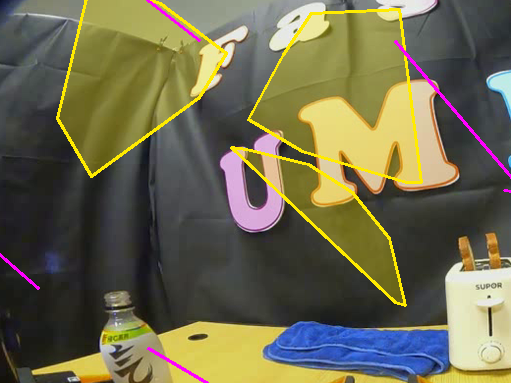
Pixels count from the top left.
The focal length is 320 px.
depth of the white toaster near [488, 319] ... 11in
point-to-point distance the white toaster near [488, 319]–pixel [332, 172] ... 23in
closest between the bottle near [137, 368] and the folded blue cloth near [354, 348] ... The bottle
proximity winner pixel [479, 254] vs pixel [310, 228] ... Pixel [479, 254]
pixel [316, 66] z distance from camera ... 38in
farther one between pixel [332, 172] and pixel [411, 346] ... Pixel [332, 172]
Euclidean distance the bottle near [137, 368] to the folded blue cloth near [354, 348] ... 15in
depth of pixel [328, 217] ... 32in
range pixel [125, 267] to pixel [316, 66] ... 42in
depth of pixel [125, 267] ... 46in
